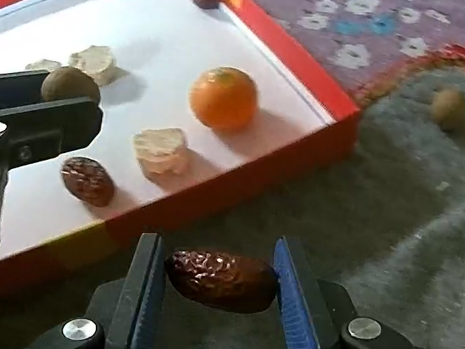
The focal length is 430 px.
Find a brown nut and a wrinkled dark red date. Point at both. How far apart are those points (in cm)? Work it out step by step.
Brown nut: at (448, 106), depth ≈ 20.6 cm
Wrinkled dark red date: at (221, 280), depth ≈ 10.9 cm
Gap across the image ≈ 13.7 cm
Depth gap = 20.6 - 10.9 = 9.7 cm
Distance = sqrt(gap across the image^2 + depth gap^2) = sqrt(13.7^2 + 9.7^2) = 16.8 cm
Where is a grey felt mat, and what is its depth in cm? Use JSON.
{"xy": [452, 286], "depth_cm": 16.4}
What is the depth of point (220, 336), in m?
0.160
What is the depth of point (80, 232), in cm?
15.9
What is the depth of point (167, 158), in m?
0.197
